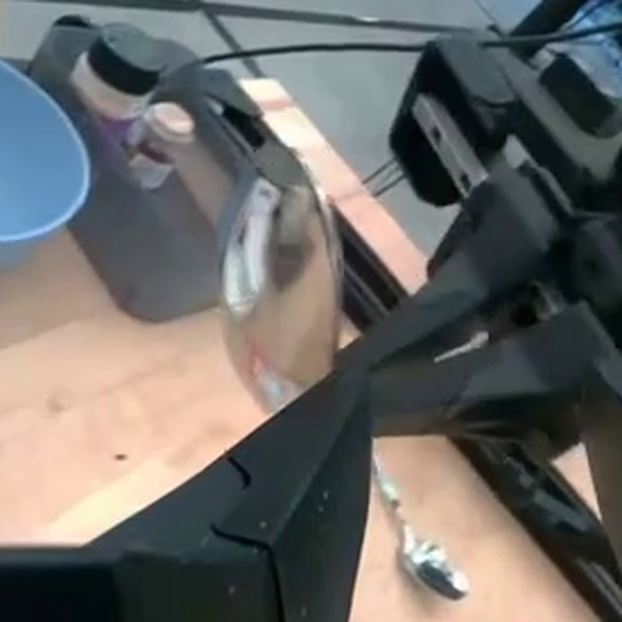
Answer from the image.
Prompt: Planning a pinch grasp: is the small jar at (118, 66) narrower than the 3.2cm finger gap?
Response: no

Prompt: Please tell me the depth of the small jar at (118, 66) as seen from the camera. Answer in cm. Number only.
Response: 44

